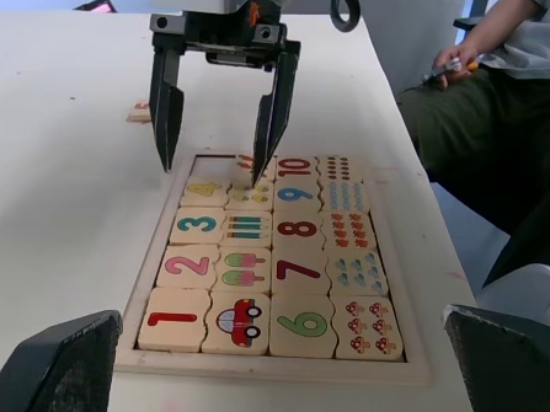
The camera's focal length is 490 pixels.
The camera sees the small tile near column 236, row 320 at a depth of 21.9 centimeters.
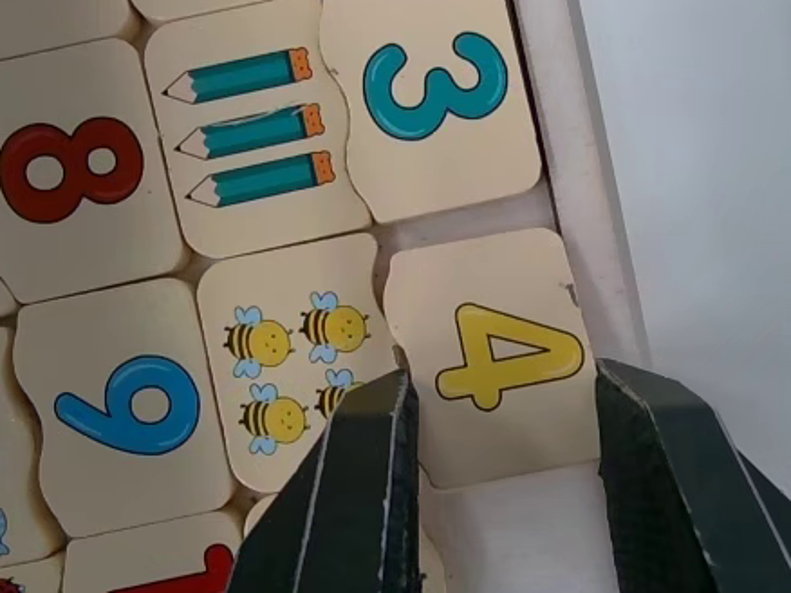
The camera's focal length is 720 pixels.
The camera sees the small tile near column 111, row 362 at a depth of 10.6 centimeters.
